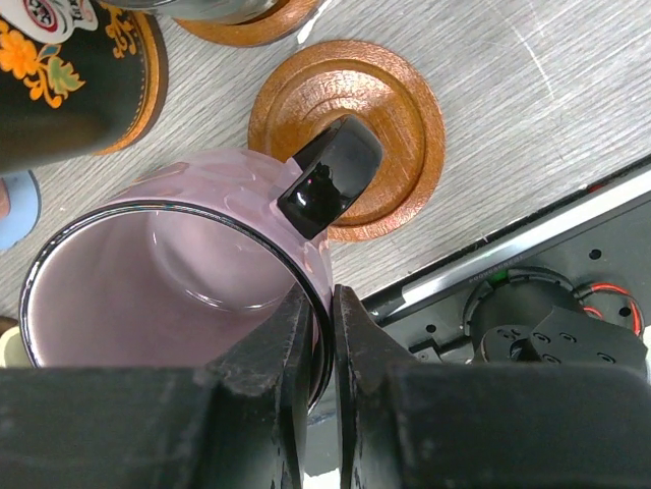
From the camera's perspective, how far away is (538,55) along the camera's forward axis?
218 mm

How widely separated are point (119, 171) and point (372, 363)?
25.9 cm

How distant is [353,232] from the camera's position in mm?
260

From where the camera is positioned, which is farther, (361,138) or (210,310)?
(210,310)

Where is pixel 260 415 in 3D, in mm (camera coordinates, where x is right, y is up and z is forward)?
(-8, -21, 54)

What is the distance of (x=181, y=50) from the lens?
0.823 ft

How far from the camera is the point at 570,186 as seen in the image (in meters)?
0.24

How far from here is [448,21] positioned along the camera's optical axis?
8.67 inches

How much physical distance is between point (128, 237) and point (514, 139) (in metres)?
0.20

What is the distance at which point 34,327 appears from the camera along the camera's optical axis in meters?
0.13

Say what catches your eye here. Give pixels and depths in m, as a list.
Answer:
- flowered black mug (49, 91): 0.180 m

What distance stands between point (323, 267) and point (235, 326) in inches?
2.74

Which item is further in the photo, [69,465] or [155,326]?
[155,326]

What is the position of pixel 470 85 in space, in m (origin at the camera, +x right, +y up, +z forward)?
(0.076, 0.083, 0.228)

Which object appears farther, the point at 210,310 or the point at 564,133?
the point at 564,133

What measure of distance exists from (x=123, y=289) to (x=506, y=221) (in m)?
0.20

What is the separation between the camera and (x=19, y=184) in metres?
0.30

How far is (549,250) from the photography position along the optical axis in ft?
0.80
